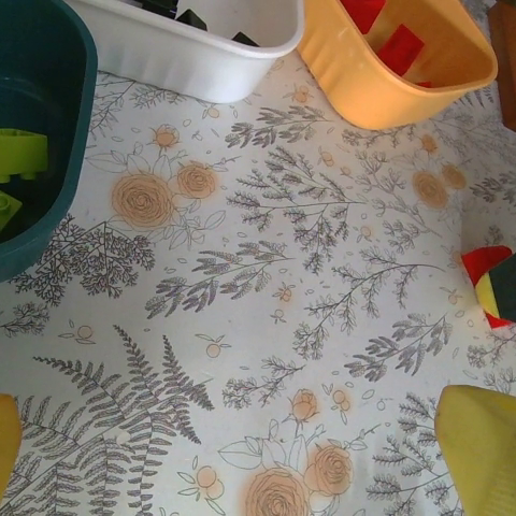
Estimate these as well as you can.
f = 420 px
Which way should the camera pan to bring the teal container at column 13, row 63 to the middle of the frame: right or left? left
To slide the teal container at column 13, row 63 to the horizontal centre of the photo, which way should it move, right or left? right
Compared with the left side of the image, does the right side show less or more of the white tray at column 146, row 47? less
